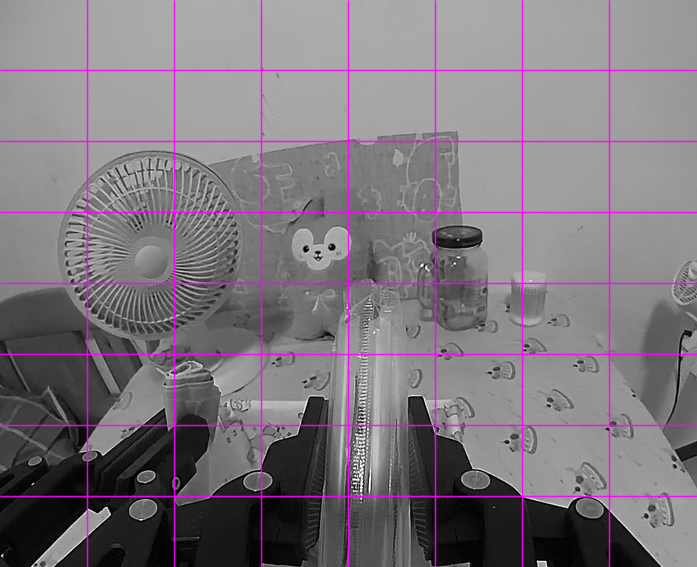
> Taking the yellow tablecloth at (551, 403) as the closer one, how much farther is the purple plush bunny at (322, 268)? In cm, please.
About 17.6 centimeters.
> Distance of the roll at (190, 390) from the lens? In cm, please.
About 14.5 centimeters.
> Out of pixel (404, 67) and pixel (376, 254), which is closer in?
Pixel (404, 67).
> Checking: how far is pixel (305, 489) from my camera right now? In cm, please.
About 7.4 centimeters.
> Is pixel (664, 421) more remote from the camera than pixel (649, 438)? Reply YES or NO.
YES.
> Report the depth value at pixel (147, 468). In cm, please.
About 10.6 centimeters.
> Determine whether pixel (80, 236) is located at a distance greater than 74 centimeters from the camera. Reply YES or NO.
NO.
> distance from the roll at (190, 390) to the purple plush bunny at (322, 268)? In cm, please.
About 39.6 centimeters.
